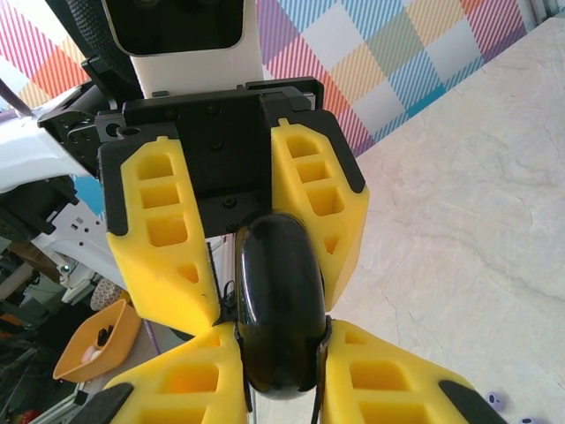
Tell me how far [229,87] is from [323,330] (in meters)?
0.11

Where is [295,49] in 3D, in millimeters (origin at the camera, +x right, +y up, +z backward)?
(32, 309, -650)

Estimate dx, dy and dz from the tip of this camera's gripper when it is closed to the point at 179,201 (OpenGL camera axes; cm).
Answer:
(-3.1, 3.8, -1.0)

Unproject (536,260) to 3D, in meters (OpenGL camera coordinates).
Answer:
(0.273, -0.050, -0.363)

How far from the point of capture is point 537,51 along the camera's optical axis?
1.871 ft

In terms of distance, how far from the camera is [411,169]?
1.917 feet

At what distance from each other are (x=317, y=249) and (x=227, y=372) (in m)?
0.04

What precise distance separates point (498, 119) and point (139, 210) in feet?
1.93

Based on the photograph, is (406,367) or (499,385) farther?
(499,385)

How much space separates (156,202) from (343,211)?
57mm

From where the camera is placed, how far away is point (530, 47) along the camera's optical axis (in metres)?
0.59

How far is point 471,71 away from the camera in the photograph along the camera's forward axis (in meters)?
0.71

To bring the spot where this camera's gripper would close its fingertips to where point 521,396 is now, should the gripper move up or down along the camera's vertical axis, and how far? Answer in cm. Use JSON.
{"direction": "down", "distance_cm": 12.4}

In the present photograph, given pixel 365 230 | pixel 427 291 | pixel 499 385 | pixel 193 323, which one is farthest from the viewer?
pixel 365 230

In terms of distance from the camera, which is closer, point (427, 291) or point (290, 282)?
point (290, 282)

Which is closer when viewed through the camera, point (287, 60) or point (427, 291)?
point (427, 291)

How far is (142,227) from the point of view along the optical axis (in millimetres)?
96

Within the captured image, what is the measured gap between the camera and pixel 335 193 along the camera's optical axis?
11.1 cm

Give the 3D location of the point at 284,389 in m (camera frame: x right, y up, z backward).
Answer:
(0.001, -0.040, -0.078)

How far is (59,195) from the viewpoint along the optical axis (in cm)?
45.2

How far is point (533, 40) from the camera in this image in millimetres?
594

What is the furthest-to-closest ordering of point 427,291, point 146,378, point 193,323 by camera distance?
point 427,291 → point 193,323 → point 146,378

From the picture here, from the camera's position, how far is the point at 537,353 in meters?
0.31

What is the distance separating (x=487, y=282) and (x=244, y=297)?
1.281ft

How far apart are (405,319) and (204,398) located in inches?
16.02

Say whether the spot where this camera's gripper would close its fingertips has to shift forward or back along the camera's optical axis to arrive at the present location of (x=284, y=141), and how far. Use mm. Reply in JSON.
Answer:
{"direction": "forward", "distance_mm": 26}

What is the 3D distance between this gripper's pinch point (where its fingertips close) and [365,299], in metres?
0.41
